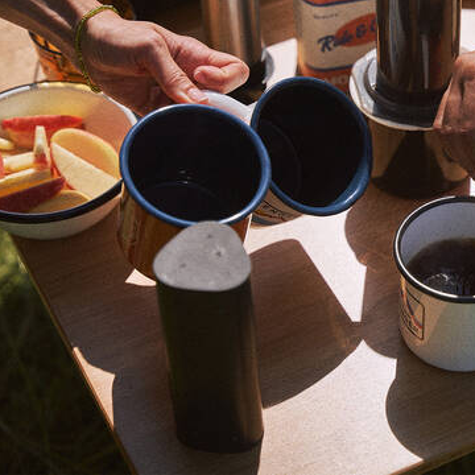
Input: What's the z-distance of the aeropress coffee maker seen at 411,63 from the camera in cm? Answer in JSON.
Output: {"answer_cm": 96.7}
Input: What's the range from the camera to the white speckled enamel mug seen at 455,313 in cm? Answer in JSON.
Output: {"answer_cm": 87.9}
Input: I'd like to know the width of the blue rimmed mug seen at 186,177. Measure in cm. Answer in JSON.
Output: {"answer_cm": 10.0}
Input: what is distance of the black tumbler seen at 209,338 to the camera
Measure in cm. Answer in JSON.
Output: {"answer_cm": 80.6}
